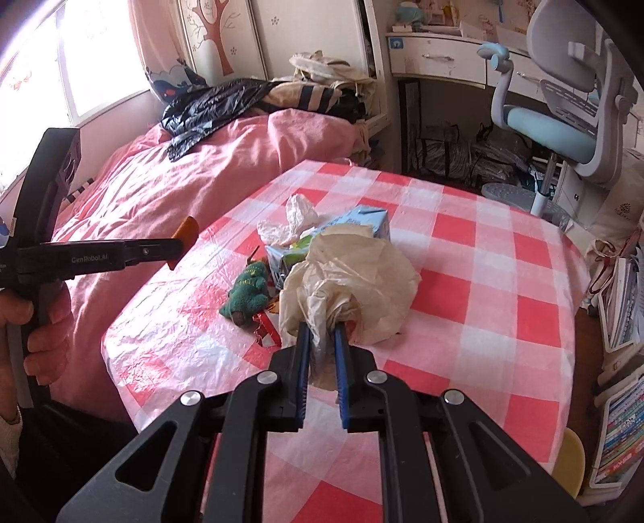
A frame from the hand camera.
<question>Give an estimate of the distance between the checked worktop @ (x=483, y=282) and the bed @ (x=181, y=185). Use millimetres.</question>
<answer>474</answer>
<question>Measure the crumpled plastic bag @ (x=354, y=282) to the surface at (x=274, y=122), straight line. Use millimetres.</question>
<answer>572</answer>
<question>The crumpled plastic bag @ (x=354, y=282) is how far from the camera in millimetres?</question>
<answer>121</answer>
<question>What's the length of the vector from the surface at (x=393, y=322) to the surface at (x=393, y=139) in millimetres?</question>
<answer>1120</answer>
